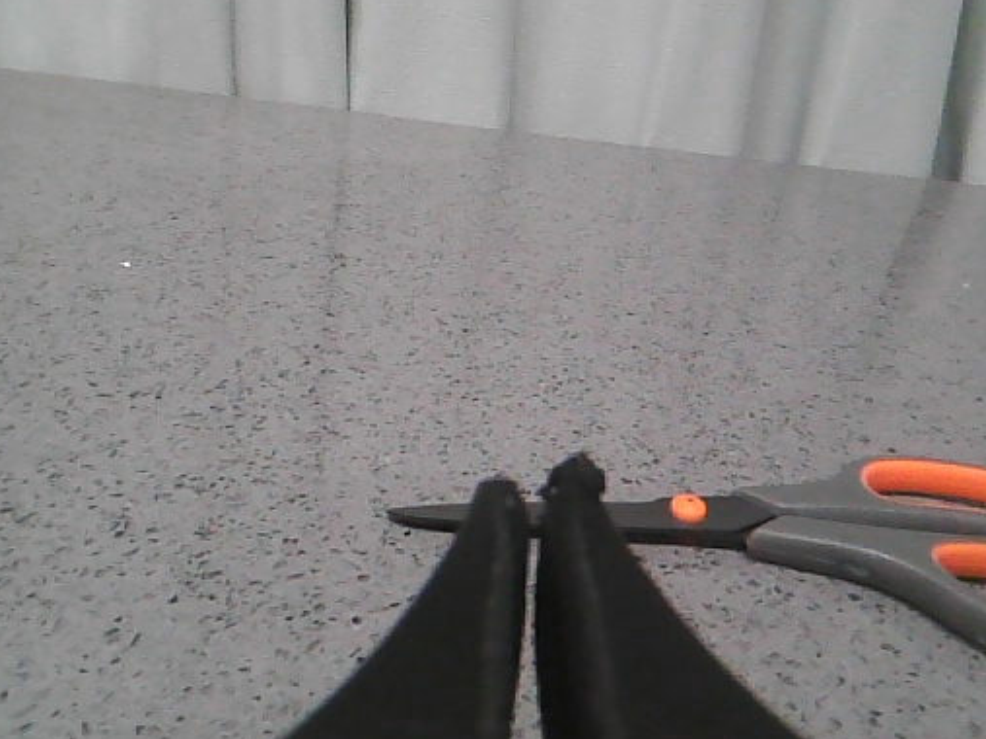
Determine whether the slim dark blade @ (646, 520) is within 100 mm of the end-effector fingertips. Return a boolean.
false
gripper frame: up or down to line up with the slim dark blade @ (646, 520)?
down
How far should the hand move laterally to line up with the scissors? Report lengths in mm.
right 106 mm
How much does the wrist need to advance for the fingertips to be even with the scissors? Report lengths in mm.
131 mm
